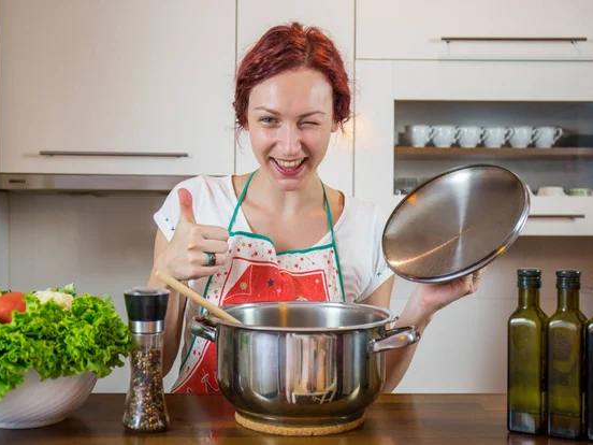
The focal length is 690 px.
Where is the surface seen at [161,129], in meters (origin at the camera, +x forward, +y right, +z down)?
(2.03, -0.39, -0.27)

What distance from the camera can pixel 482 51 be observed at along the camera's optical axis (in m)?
2.04

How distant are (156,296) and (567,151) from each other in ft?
5.37

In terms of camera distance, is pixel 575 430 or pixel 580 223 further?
pixel 580 223

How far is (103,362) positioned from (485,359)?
1.75 m

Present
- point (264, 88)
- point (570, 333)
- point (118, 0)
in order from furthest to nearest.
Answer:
1. point (118, 0)
2. point (264, 88)
3. point (570, 333)

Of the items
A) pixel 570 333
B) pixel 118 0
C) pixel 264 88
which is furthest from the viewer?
pixel 118 0

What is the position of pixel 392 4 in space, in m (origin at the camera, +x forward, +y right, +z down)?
(2.04, 0.28, -0.64)

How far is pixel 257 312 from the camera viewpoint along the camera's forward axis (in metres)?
1.04

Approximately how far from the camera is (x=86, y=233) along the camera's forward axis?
2.36m

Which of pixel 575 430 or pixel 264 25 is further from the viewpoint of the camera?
pixel 264 25

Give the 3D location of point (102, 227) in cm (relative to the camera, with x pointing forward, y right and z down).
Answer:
(237, -66, 2)

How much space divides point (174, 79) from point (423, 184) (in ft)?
3.79

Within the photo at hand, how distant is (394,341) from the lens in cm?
86

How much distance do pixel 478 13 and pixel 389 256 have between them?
1249 mm

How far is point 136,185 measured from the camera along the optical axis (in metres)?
2.04

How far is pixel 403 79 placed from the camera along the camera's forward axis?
80.8 inches

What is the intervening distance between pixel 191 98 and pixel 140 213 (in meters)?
0.52

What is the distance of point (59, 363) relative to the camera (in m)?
0.87

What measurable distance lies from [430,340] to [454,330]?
0.09 m

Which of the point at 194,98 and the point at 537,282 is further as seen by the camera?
the point at 194,98

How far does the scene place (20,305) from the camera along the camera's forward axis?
3.03 feet

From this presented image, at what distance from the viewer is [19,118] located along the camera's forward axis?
2.02 metres
